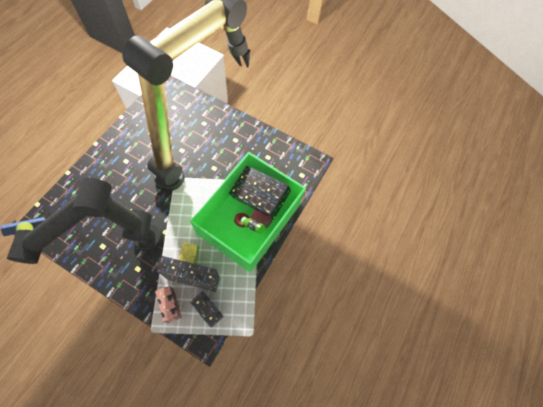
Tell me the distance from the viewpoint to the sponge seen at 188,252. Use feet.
4.7 feet

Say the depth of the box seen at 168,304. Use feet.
4.3 feet

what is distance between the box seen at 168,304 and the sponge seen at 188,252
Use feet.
0.7 feet

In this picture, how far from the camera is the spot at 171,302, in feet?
4.3 feet

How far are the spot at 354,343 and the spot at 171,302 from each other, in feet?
4.4 feet

